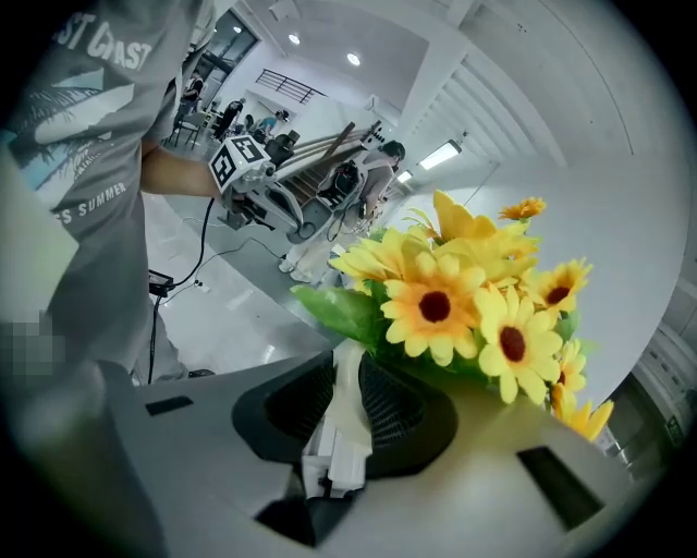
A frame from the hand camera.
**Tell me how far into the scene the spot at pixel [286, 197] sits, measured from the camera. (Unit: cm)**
Approximately 27.8 cm.

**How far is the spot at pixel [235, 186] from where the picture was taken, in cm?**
The depth is 21.1 cm.

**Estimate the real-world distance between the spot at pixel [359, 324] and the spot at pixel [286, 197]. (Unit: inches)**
About 10.9 in, straight-line.

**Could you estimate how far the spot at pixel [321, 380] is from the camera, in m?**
0.087 m, roughly.

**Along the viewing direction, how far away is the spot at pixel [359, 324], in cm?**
Maybe 10.4 cm.

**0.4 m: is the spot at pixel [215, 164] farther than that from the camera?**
no

